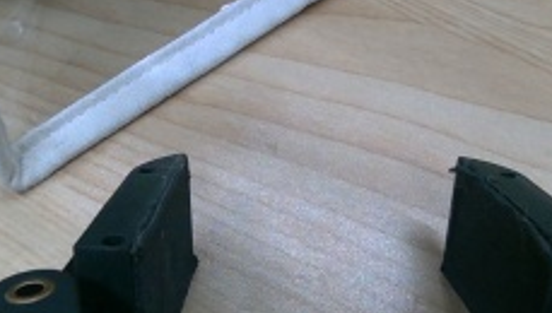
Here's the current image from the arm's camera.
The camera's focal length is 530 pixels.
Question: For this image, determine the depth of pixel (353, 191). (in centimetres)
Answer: About 11.6 centimetres.

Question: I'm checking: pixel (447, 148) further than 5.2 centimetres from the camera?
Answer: Yes.

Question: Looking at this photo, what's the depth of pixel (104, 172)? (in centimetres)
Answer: About 11.8 centimetres.

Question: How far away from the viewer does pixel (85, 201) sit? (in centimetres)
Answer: About 11.4 centimetres.

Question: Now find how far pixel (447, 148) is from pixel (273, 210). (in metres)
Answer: About 0.043 metres.

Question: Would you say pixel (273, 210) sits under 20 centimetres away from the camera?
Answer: Yes.

